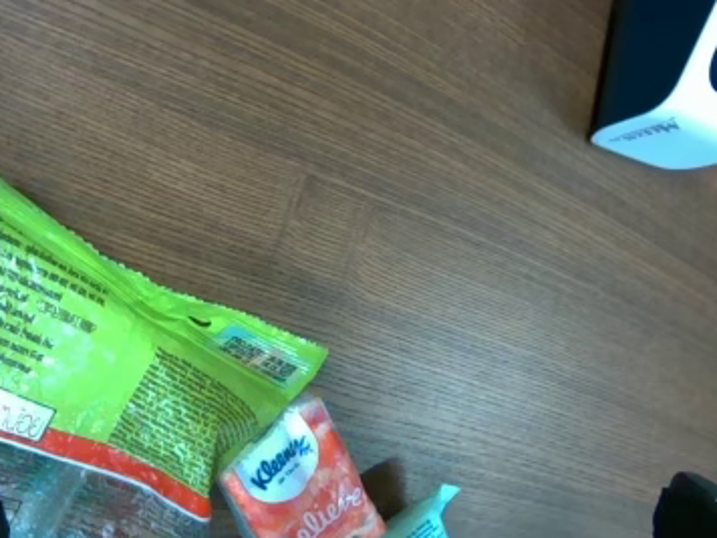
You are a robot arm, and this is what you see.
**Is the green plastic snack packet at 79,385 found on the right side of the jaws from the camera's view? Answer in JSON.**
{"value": false}

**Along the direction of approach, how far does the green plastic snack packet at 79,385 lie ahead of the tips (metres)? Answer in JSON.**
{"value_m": 0.102}

